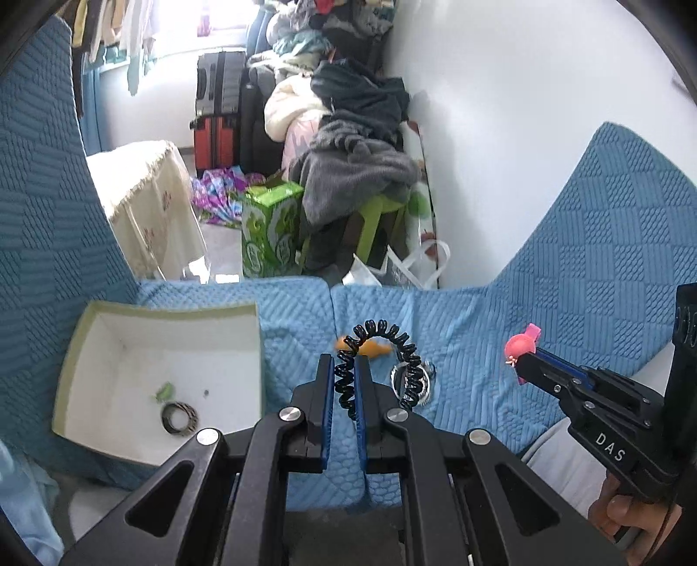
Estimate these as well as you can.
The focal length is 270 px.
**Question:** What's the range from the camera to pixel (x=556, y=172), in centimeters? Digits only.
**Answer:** 40.4

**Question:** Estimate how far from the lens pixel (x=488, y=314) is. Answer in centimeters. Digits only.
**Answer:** 52.1

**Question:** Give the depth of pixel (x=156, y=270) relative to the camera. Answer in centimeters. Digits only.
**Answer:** 51.0

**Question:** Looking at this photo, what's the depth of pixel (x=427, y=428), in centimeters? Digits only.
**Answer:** 7.1

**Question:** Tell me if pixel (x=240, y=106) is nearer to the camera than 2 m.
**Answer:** Yep

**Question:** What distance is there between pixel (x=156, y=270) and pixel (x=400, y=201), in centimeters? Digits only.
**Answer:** 66.5

